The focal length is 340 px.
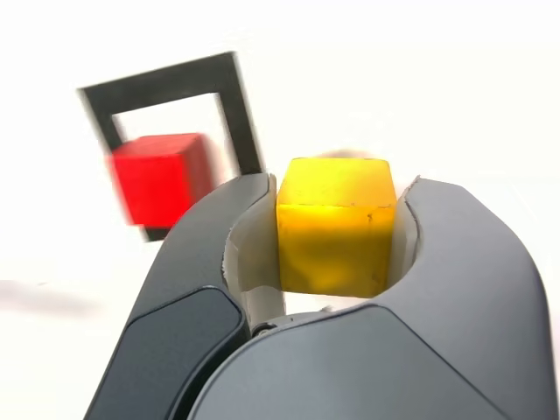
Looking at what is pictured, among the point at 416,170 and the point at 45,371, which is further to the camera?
the point at 45,371

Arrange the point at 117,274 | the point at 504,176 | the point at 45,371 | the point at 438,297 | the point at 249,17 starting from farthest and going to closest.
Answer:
the point at 45,371 → the point at 117,274 → the point at 504,176 → the point at 249,17 → the point at 438,297

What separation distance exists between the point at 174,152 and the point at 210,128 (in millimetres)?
37

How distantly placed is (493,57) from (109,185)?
0.228m

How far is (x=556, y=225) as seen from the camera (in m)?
0.200

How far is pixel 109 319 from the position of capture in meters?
0.280

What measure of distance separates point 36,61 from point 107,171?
0.070 metres

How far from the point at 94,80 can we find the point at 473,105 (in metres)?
0.205

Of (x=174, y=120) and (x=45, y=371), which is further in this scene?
(x=45, y=371)

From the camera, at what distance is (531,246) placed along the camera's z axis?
20.8cm

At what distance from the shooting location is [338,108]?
0.183 metres

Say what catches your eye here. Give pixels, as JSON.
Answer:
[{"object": "yellow cube", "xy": [333, 225]}]

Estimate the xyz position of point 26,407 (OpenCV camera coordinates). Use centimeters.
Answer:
(-26.3, 20.7, 35.6)

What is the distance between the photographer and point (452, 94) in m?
0.173

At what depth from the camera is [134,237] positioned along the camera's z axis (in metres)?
0.238

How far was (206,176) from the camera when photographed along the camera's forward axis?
0.201m

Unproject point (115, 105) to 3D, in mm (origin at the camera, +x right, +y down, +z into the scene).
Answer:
(-93, -60, 195)

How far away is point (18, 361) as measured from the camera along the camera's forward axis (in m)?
0.320
